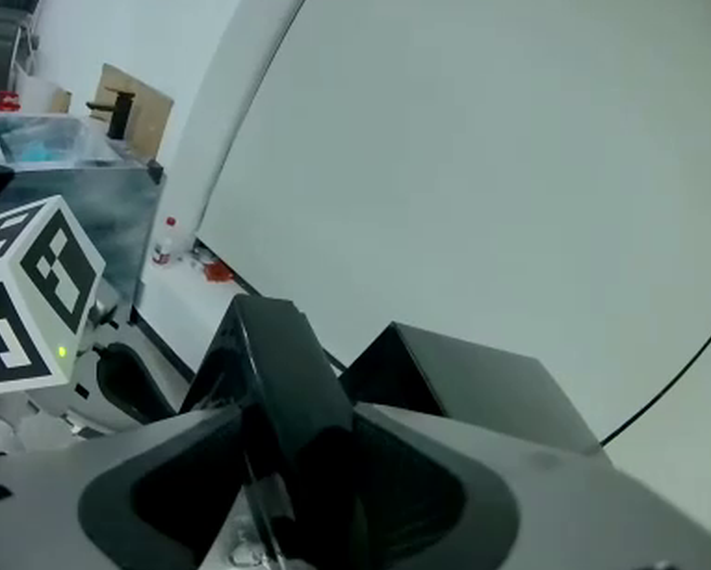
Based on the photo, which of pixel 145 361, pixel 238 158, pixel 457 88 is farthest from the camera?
pixel 145 361

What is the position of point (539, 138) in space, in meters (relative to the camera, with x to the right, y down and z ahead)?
(0.495, -0.371, 0.644)

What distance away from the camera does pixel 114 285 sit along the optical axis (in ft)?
2.68

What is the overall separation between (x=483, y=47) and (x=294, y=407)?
92.4 cm

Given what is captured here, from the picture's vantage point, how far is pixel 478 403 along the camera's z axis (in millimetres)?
195

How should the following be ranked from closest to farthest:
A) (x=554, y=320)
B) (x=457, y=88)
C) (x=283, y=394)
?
(x=283, y=394) < (x=457, y=88) < (x=554, y=320)

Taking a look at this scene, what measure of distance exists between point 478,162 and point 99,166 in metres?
1.02

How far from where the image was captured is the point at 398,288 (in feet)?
2.87

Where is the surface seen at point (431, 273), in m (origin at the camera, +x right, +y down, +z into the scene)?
(0.224, -0.032, 0.832)

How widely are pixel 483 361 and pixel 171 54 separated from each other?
1.13 metres

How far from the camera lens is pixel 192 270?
105.7 cm

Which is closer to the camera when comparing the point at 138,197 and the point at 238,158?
the point at 138,197

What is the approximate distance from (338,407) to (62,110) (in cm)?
196.4

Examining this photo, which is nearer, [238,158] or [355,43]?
[355,43]

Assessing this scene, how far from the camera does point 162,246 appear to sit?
889 mm

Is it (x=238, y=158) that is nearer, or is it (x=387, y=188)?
(x=387, y=188)

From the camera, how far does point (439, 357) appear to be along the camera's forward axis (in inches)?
8.42

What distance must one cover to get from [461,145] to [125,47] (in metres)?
1.29

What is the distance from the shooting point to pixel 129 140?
721mm

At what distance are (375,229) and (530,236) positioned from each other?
1.417 ft

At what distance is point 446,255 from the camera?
805 mm

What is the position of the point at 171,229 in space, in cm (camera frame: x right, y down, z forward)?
(-67.7, -20.8, 88.9)

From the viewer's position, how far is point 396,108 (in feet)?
2.35
